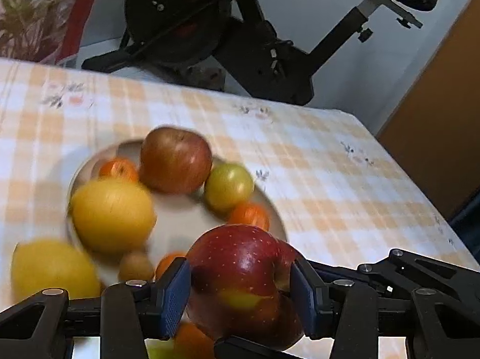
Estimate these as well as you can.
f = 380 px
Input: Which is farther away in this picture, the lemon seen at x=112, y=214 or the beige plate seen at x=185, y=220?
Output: The beige plate, by depth.
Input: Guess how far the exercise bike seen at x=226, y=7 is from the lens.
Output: About 126.5 centimetres from the camera.
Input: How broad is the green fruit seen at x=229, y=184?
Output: Maybe 5.1 centimetres.
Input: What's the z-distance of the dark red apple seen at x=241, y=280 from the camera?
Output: Roughly 14.2 centimetres from the viewpoint.
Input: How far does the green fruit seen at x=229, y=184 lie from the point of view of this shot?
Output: Depth: 34.5 centimetres.
